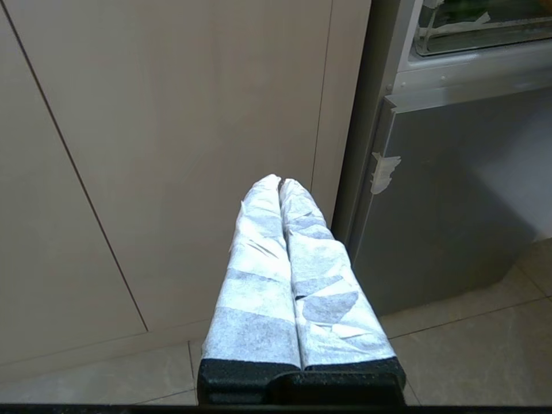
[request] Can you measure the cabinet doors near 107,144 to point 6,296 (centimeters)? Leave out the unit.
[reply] 47.7
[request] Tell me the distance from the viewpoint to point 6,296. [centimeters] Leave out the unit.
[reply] 78.3
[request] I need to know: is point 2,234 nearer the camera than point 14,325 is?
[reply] Yes.
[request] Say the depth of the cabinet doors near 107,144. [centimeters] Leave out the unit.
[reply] 60.7
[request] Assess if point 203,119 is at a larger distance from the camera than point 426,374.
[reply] No.
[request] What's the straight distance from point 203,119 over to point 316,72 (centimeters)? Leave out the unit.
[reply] 20.7
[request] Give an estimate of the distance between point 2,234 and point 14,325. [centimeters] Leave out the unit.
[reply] 33.6
